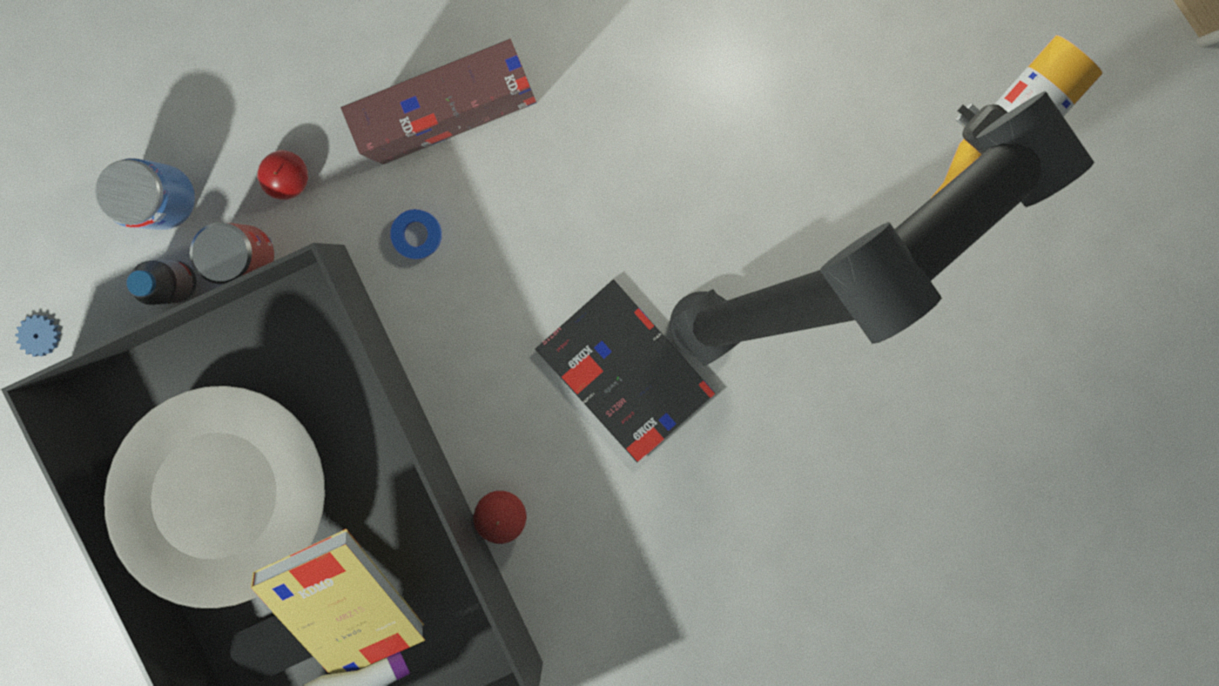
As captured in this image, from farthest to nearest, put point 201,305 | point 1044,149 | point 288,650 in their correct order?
1. point 288,650
2. point 201,305
3. point 1044,149

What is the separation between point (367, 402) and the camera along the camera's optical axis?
1.61 meters

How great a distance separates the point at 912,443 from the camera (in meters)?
1.62

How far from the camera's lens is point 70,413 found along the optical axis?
1.56 metres

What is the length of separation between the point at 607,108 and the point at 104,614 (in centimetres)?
92.5

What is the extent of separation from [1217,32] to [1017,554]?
2.285 feet

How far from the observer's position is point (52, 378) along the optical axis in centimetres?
152.4

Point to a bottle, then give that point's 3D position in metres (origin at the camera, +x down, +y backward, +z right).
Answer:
(162,282), at (-0.073, -1.501, -0.537)

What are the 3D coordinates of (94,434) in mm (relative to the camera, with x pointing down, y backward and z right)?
(118, -1604, -661)

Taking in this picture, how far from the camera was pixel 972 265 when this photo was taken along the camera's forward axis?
5.257ft

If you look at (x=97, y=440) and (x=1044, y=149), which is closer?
(x=1044, y=149)

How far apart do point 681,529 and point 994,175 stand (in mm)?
778

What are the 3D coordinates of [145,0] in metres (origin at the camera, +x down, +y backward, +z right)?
(-0.433, -1.579, -0.586)

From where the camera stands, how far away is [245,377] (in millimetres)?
1607

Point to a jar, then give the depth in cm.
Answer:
(144,194), 147.2 cm

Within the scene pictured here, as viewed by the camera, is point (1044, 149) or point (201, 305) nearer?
point (1044, 149)

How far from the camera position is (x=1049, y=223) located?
5.247 feet

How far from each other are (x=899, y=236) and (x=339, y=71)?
0.89 metres

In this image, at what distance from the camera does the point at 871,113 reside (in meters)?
1.59
